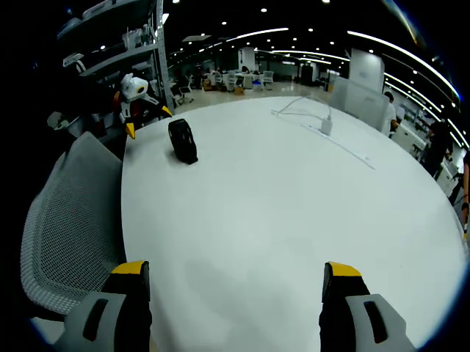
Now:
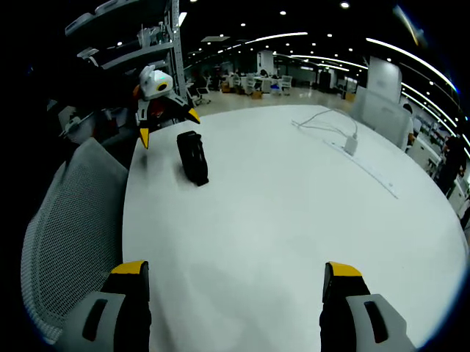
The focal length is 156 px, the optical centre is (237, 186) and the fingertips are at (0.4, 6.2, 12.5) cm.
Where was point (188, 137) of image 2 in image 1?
[178, 123]
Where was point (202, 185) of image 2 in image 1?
[192, 164]
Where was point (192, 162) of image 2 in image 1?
[182, 144]
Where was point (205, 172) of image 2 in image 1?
[195, 153]
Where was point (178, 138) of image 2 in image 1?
[169, 126]
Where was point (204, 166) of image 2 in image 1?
[193, 147]
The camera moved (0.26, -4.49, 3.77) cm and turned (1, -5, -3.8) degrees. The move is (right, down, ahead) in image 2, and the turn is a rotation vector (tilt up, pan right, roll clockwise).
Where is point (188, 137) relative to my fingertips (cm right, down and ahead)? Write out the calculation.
Match in image 1: (178, 123)
Lens distortion: too large to triangulate
Depth by eye: about 28.5 cm
Right of the camera: about -9.6 cm
Down from the camera: about -9.6 cm
From the fingertips = (right, down, depth) - fingertips = (-9.6, -9.6, 28.5) - (0.4, 6.2, 12.5) = (-10.0, -15.8, 16.0) cm
Would the fingertips close on that exact spot? no
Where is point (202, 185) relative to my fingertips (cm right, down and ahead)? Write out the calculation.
Match in image 1: (192, 164)
Lens distortion: too large to triangulate
Depth by eye: about 28.0 cm
Right of the camera: about -6.4 cm
Down from the camera: about 0.0 cm
From the fingertips = (right, down, depth) - fingertips = (-6.4, 0.0, 28.0) - (0.4, 6.2, 12.5) = (-6.8, -6.2, 15.5) cm
Would the fingertips close on that exact spot? no
